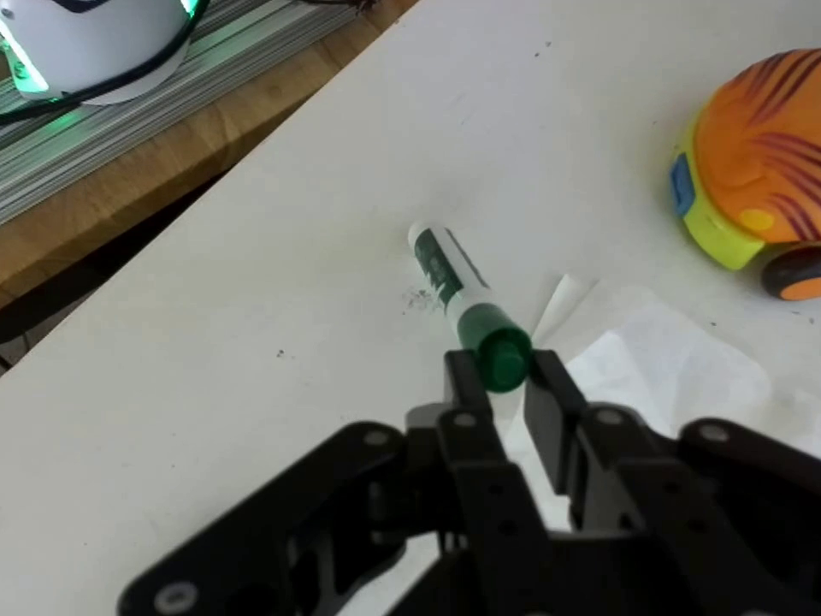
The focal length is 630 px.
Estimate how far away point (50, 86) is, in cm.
55.2
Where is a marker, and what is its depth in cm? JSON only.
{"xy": [493, 336], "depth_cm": 16.9}
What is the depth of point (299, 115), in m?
0.303
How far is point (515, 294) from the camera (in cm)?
26.2
